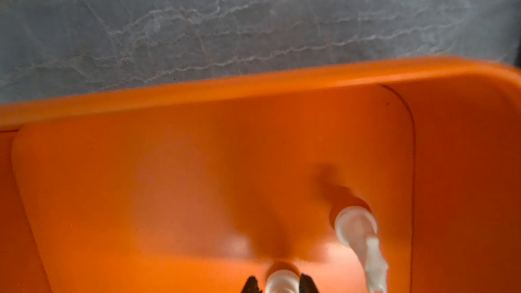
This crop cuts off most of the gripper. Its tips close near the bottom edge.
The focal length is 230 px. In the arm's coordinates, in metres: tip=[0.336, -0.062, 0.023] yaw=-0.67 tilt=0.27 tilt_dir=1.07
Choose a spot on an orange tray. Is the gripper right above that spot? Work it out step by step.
Orange tray: pixel (130, 198)
Spot straight below the gripper: (280, 263)
Offset right in the picture ≈ -0.071 m
Offset up in the picture ≈ 0.030 m
Picture right, in the arm's axes = (cos(yaw), sin(yaw)) = (cos(-0.67), sin(-0.67)) = (0.784, -0.621)
Picture up, in the arm's axes = (-sin(yaw), cos(yaw)) = (0.621, 0.784)
Move = offset right × picture right + offset up × picture up = -0.071 × (0.784, -0.621) + 0.030 × (0.621, 0.784) = (-0.037, 0.068) m
Goal = tip + move = (0.336, -0.062) + (-0.037, 0.068) = (0.299, 0.006) m
Distance to move = √((-0.037)² + 0.068²) = 0.077 m
Lined up (within 0.02 m)? 0.077 ≥ 0.02, so no
